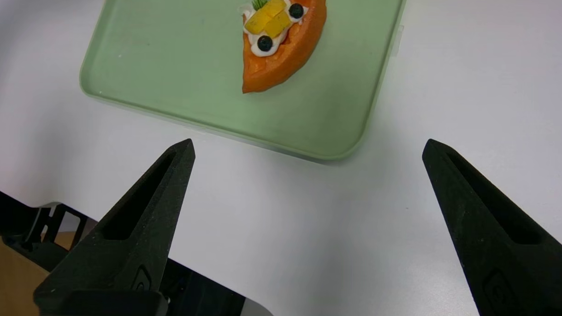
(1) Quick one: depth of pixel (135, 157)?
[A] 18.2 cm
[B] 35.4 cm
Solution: B
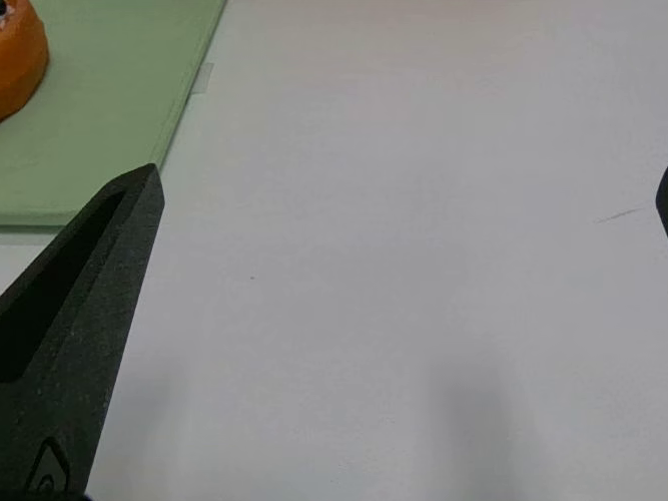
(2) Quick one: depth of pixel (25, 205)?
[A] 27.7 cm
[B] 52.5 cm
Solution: A
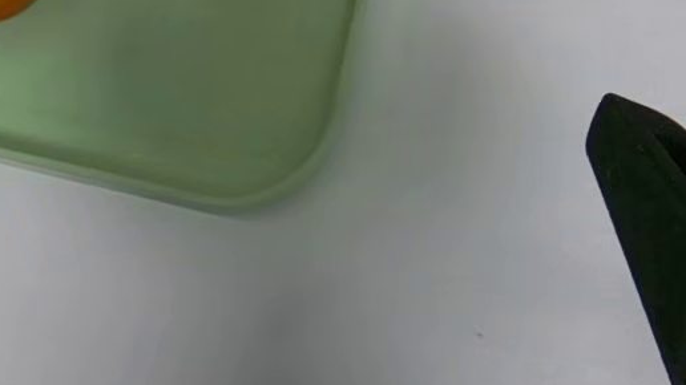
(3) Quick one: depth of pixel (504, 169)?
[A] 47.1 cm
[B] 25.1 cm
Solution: B
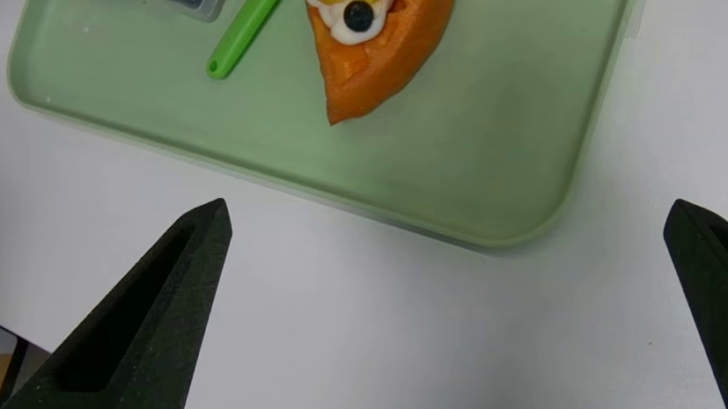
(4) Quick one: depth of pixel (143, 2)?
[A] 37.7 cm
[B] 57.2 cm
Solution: A
